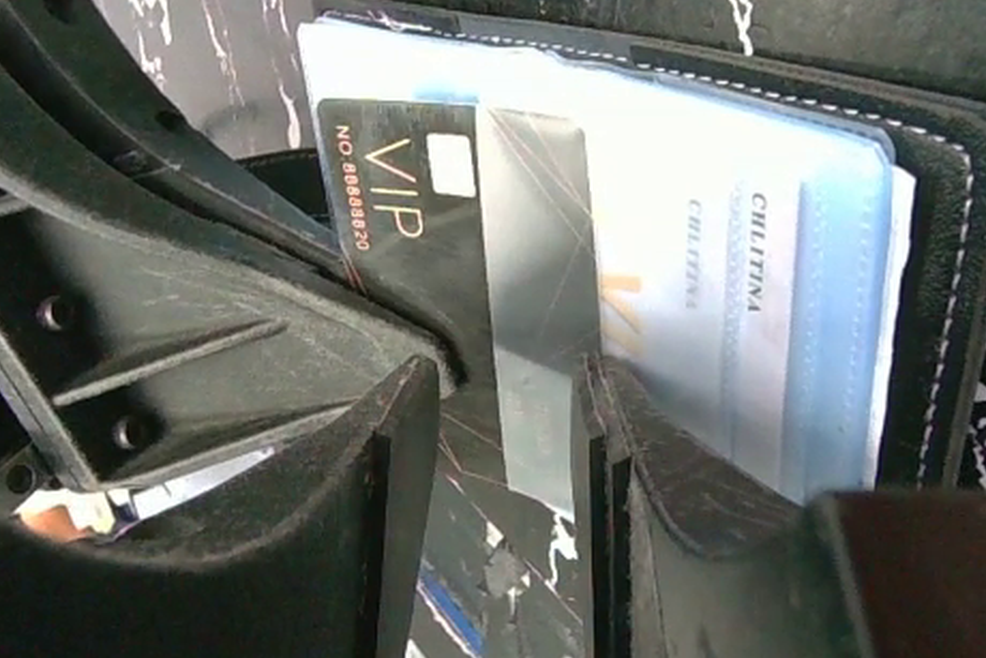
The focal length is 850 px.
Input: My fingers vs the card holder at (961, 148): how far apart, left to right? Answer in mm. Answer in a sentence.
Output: Compared with the fingertips, the card holder at (961, 148) sits off to the side by 51 millimetres to the right.
